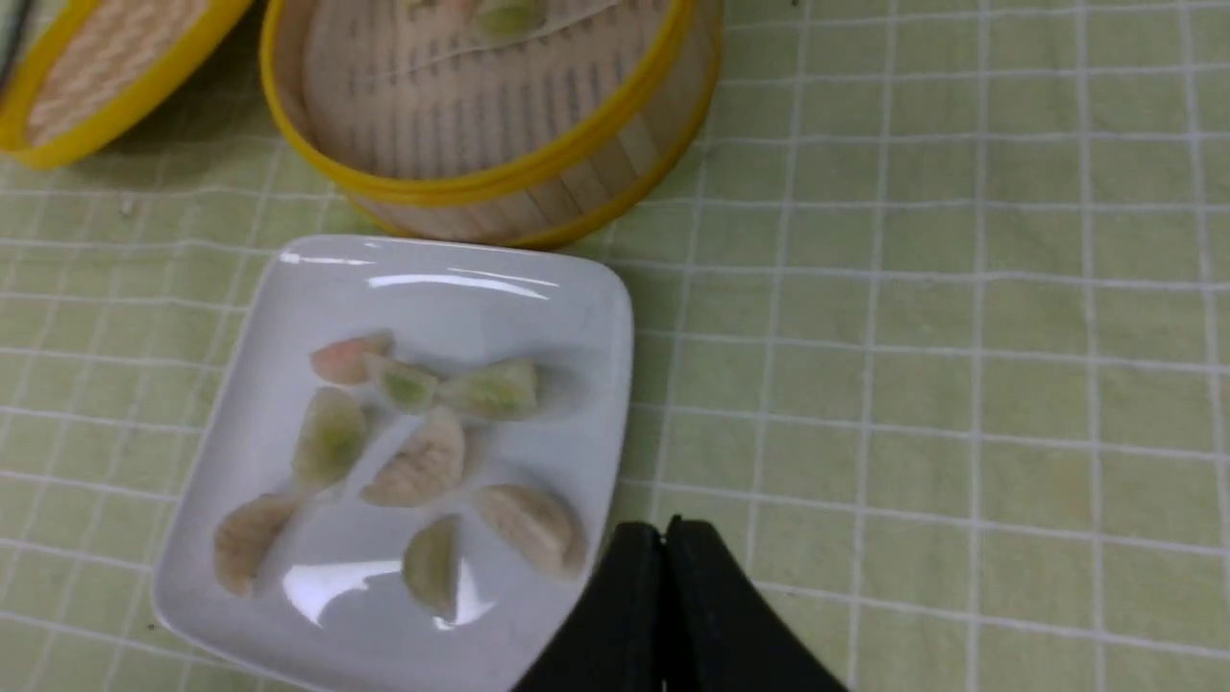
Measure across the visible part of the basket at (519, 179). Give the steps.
Actual span ≈ 23.3 cm
Edges: (277, 124), (701, 124)
Apparent span = 701 - 277 = 424 px
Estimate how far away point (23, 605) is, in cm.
49.7
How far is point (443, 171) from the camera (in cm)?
49.5
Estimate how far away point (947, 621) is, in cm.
36.5
